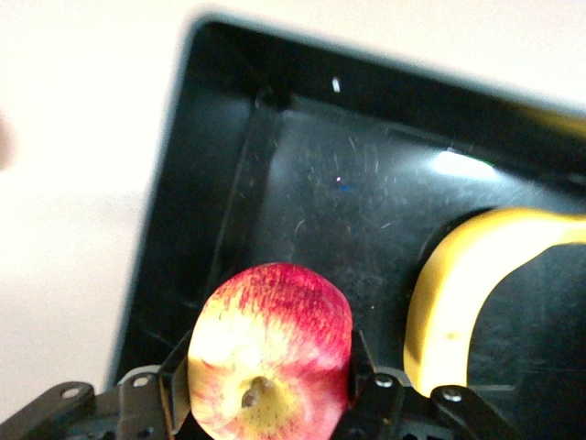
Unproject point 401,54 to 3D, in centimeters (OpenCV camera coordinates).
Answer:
(7.1, -11.4, 23.7)

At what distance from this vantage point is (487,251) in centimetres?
20.8

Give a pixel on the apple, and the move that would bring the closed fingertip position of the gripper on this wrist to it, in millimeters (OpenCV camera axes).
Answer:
[270,352], offset (2, -20, -49)

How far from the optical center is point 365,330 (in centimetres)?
26.7

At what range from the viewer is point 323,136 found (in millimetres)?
251

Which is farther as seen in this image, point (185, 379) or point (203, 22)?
point (203, 22)

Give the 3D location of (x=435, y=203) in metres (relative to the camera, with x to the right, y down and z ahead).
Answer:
(0.097, -0.014, 0.246)

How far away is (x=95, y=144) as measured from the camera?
0.28 meters

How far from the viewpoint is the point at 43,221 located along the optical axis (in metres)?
0.30

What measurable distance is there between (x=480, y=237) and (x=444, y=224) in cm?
3.7

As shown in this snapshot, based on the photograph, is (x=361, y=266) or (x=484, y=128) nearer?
(x=484, y=128)

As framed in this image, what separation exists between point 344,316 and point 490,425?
2.19 inches

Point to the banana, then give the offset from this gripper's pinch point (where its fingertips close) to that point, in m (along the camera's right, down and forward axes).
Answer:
(457, 292), offset (0.107, -0.021, 0.046)

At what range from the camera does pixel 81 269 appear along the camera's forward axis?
30.3 cm

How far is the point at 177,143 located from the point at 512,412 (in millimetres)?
293

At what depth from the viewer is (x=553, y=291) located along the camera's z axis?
24.1cm

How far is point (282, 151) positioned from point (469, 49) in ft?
0.46

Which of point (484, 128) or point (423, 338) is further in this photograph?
point (423, 338)

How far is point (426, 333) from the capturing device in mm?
217

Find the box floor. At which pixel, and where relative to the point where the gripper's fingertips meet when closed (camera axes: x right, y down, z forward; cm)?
[311, 192], offset (2.2, -8.5, 9.4)
